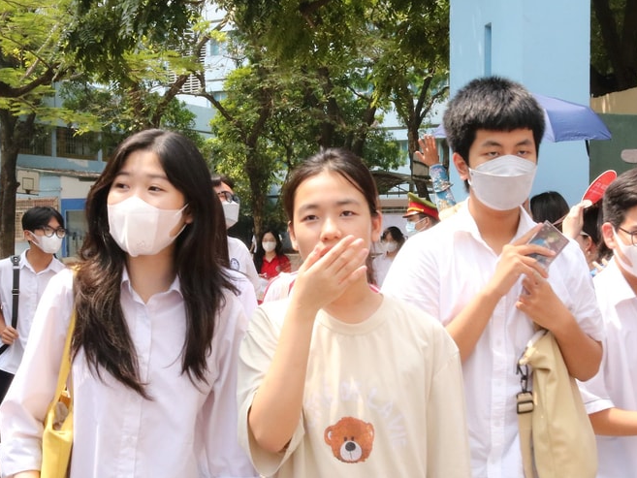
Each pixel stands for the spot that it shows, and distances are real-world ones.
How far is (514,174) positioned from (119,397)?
46.8 inches

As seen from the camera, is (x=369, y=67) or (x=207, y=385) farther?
(x=369, y=67)

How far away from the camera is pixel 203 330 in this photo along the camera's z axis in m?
2.31

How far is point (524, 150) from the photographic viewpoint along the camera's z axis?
2.60m

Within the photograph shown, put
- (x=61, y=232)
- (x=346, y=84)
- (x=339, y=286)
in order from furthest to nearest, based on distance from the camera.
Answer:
(x=346, y=84) > (x=61, y=232) > (x=339, y=286)

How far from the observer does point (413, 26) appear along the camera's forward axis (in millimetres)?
11981

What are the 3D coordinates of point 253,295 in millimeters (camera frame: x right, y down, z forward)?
(-177, 153, 2537)

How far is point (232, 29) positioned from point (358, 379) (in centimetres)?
1774

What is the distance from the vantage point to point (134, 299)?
237 centimetres

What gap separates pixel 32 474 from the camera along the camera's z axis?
218 centimetres

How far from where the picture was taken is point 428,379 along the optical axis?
219cm

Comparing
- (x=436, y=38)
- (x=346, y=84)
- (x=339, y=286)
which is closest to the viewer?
(x=339, y=286)

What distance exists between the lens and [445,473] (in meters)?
2.16

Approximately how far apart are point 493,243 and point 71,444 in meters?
1.26

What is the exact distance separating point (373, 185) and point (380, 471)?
0.70m

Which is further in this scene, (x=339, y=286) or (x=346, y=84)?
(x=346, y=84)

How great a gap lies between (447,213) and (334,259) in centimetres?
139

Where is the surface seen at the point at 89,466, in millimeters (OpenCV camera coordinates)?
(-545, 543, 2217)

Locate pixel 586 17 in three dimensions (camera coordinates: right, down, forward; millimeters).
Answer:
(1962, -1621, 6817)

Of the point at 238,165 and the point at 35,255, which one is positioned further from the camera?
the point at 238,165

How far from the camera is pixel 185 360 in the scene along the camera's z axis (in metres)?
2.28

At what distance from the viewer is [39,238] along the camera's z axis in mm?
6361

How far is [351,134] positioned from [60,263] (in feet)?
55.7
